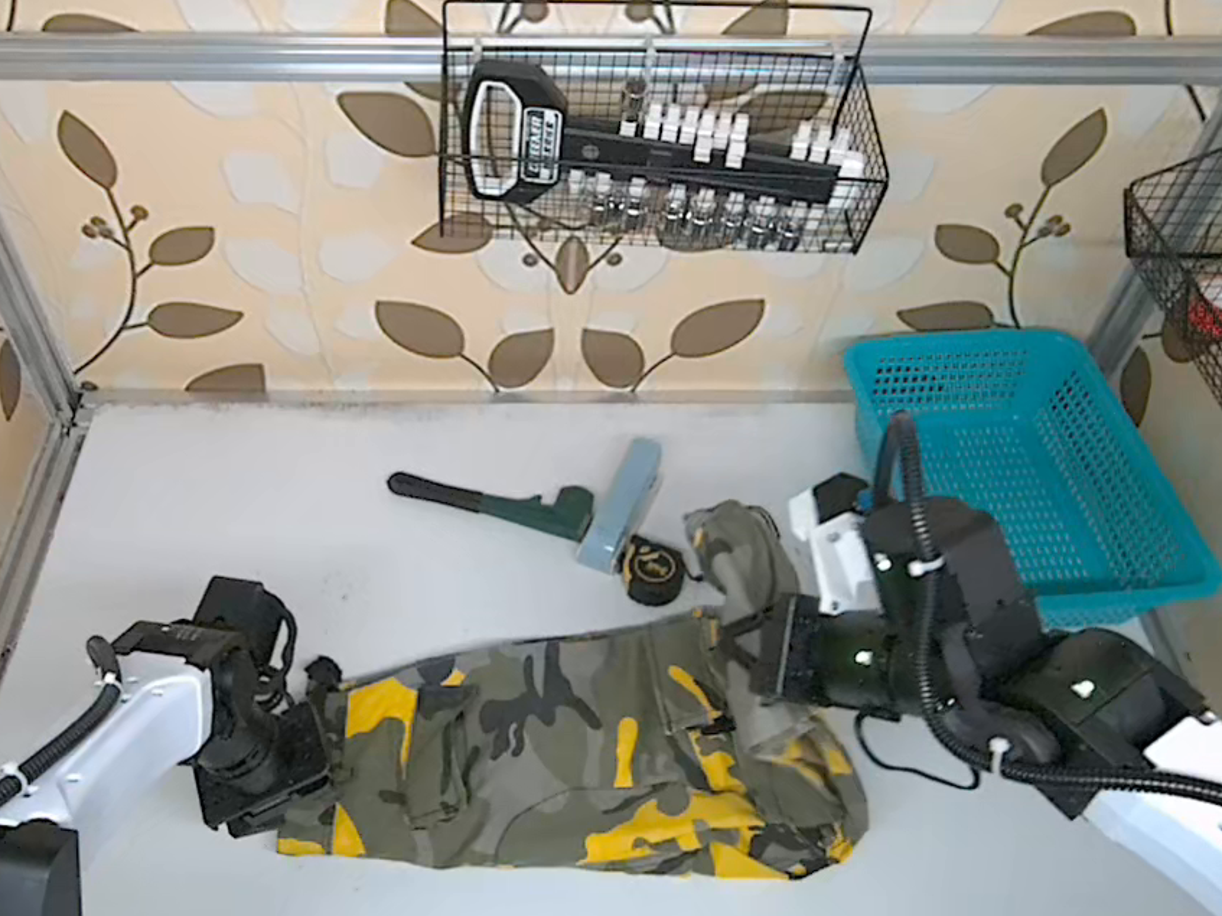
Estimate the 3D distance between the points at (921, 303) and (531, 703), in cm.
63.2
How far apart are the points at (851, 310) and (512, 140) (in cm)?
49.4
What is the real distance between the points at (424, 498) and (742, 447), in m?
0.36
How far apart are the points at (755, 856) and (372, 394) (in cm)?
67.7
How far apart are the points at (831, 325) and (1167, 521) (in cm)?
38.8
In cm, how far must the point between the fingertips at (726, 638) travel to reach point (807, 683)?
10.3
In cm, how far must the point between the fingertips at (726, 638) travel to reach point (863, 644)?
13.8
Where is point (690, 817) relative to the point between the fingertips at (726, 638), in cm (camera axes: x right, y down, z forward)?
-0.3, 16.3, 12.8
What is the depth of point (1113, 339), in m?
1.17
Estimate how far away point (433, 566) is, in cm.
113.0
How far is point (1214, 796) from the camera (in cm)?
45.7
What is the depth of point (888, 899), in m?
0.91
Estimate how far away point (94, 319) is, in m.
1.19
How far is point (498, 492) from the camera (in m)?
1.13
